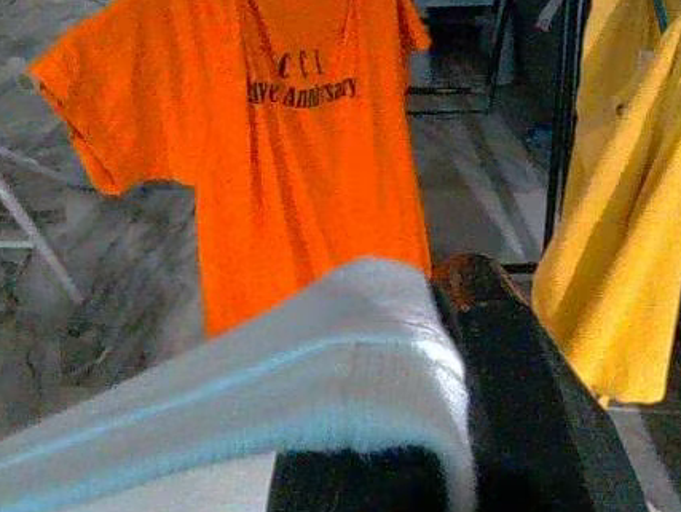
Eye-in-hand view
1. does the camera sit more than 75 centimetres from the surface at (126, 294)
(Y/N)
Y
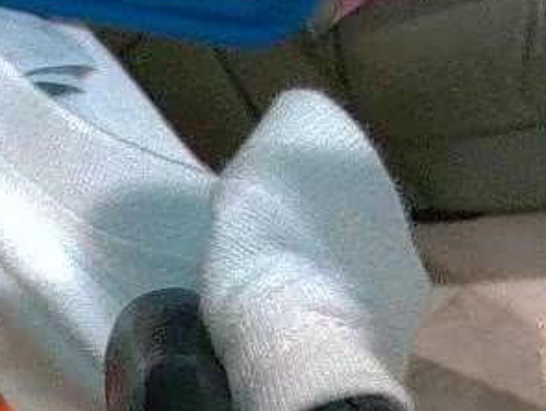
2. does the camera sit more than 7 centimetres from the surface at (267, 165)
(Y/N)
Y
